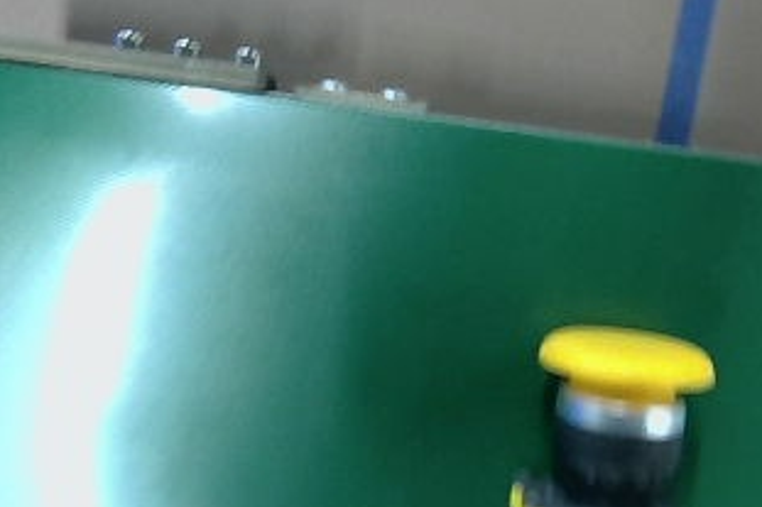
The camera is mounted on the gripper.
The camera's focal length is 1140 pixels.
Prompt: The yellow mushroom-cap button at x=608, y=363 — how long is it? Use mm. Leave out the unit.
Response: 42

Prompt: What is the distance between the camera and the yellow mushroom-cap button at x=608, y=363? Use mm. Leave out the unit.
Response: 268

